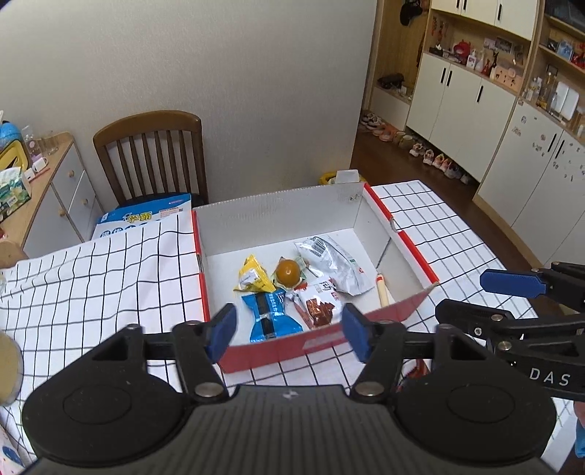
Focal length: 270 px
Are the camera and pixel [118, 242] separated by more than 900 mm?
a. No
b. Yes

a. No

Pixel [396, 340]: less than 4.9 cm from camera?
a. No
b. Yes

a. No

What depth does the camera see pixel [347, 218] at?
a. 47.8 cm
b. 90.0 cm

a. 47.8 cm

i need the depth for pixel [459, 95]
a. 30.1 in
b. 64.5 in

b. 64.5 in

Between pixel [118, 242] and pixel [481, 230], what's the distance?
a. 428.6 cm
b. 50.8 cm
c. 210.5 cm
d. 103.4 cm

c. 210.5 cm

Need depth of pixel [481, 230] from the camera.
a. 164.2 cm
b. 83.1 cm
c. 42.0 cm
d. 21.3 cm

a. 164.2 cm

